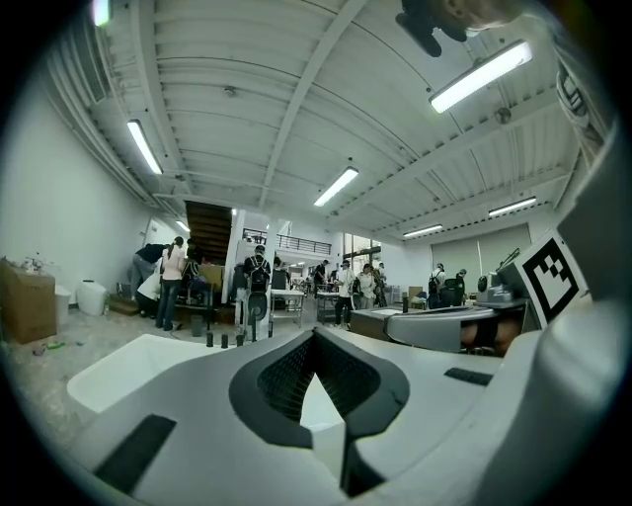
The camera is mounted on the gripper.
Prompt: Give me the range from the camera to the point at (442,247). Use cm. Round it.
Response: 445 centimeters.

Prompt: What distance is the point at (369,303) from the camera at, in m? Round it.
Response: 3.63 meters.

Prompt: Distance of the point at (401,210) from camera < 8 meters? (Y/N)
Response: Y.

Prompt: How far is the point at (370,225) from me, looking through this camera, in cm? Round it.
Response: 463 centimeters.

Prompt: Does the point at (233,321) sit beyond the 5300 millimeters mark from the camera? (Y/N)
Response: N.

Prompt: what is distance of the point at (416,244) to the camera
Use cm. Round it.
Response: 520 centimeters.

